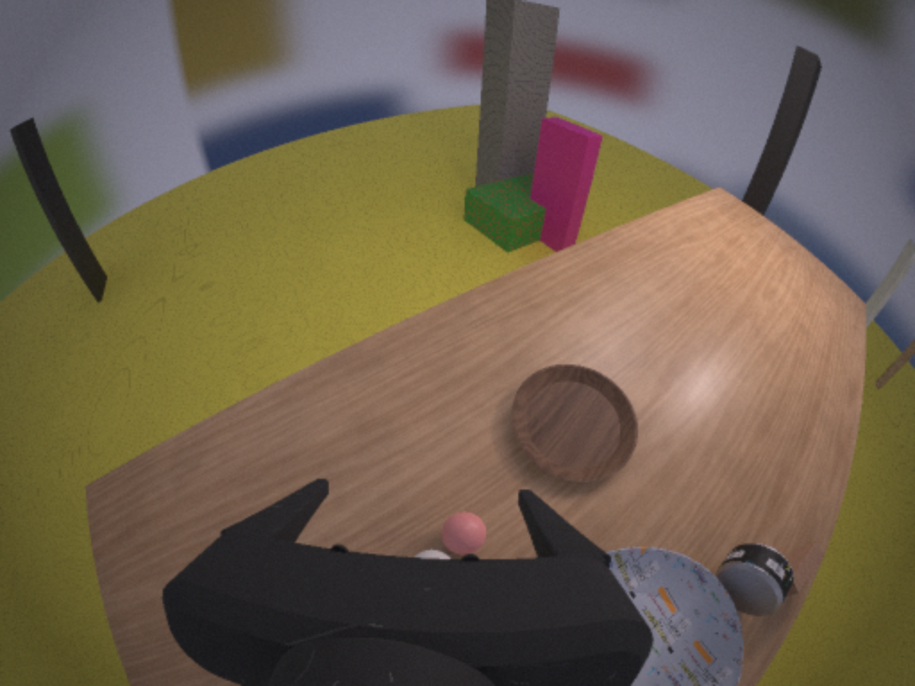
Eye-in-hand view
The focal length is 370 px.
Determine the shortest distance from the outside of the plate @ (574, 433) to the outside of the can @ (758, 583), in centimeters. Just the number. 15.6
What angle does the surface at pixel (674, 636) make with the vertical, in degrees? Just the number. 90
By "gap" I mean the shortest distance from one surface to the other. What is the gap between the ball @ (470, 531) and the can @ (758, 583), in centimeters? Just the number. 24.2
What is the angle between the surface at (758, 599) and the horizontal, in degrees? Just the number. 90
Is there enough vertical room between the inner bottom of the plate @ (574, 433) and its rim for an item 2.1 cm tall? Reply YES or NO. NO
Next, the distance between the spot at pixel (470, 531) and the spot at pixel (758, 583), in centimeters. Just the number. 28.0
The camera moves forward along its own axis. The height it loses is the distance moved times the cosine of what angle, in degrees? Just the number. 40
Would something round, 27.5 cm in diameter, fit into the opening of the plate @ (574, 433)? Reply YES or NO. NO
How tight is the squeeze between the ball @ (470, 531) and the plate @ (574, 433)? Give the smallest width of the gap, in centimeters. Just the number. 8.1
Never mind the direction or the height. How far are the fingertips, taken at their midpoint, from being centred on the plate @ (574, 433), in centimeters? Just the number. 20.5
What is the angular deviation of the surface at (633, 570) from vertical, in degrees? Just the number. 66
